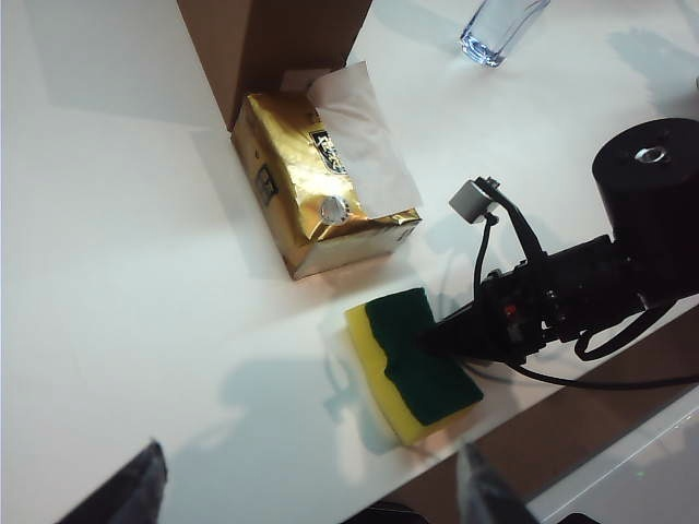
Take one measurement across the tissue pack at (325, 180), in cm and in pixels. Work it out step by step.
Real size ≈ 14.1 cm
Edges: (288, 93), (360, 259)
Size in pixels = √((360 - 288)² + (259 - 93)²) = 181 px
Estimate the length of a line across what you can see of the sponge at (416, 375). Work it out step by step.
Real size ≈ 10.3 cm
Edges: (374, 300), (445, 426)
Size in pixels = √((445 - 374)² + (426 - 300)²) = 145 px
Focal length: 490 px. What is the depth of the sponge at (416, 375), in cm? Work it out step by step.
Distance = focal length × real size / size in pixels = 490 × 10.3 / 145 = 34.8 cm
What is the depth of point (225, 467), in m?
0.308
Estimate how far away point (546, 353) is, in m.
0.445
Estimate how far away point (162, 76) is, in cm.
42.0
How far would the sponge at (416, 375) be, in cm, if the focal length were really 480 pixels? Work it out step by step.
Distance = focal length × real size / size in pixels = 480 × 10.3 / 145 = 34.1 cm
